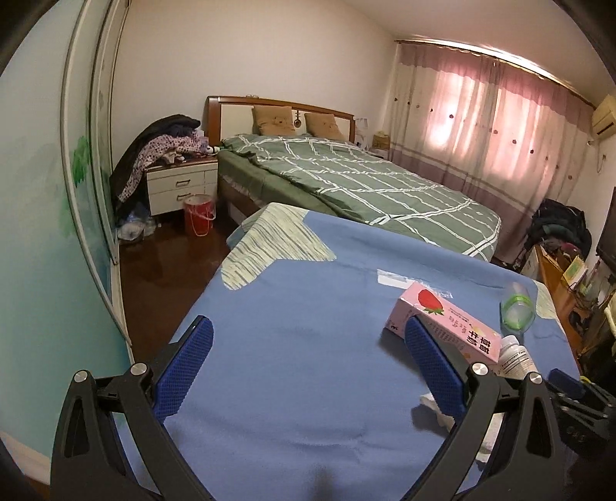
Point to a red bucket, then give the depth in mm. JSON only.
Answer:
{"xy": [199, 214], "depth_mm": 1544}

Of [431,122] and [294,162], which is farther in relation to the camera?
[431,122]

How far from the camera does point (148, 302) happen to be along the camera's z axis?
3.483 ft

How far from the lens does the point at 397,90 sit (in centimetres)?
265.6

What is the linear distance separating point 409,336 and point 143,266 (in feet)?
5.240

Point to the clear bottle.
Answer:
[518, 312]

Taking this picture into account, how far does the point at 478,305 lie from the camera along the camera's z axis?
0.266 metres

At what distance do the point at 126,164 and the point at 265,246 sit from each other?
5.710 feet

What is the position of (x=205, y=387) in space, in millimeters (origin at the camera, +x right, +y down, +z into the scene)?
(-75, 99, 145)

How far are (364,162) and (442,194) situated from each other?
0.794 m

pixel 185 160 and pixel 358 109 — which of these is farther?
pixel 358 109

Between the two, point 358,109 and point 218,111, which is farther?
point 358,109

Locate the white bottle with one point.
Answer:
(516, 357)

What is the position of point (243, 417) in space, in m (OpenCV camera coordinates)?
(-0.043, 0.113, 0.132)

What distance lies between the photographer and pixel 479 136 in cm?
202.8

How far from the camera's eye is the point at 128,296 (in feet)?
3.437

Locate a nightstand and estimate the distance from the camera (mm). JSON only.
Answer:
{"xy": [181, 185], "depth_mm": 1535}

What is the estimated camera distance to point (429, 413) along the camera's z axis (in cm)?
14.4

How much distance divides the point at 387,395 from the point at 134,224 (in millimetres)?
1846

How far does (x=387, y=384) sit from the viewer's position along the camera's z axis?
16.8 centimetres

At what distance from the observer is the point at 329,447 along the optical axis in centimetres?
12.1

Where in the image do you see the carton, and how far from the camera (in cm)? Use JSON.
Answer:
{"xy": [447, 328], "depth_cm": 17.4}
